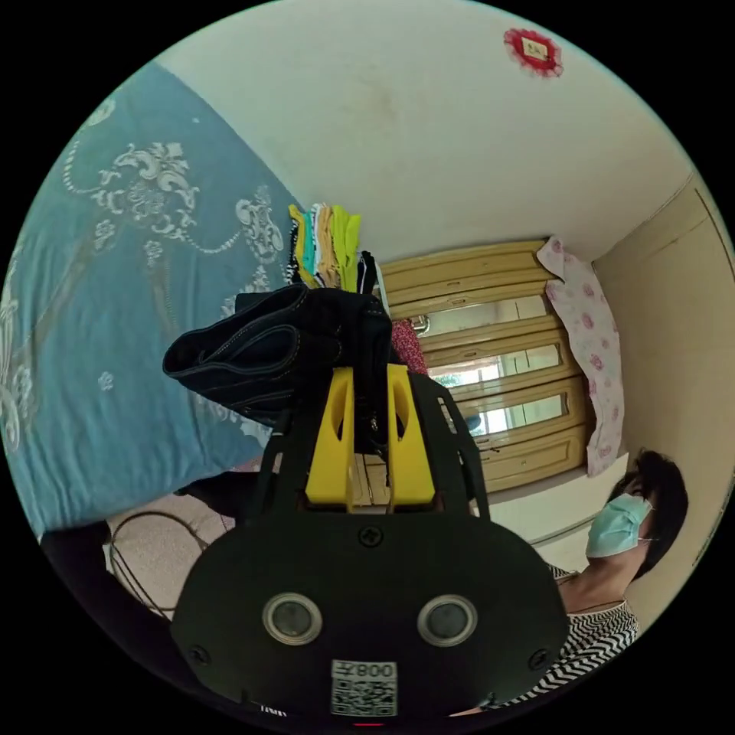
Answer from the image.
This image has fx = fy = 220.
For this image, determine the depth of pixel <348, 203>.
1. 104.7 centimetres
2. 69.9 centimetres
1. 104.7 centimetres
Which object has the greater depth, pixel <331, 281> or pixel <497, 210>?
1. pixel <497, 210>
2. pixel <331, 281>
1. pixel <497, 210>
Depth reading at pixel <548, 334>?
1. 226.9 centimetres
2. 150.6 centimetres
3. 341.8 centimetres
2. 150.6 centimetres
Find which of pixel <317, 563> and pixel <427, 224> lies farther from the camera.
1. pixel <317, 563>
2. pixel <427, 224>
2. pixel <427, 224>
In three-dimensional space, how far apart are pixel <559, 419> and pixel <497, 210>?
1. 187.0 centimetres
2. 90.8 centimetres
1. 187.0 centimetres
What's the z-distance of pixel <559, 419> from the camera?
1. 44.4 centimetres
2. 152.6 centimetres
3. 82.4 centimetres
2. 152.6 centimetres
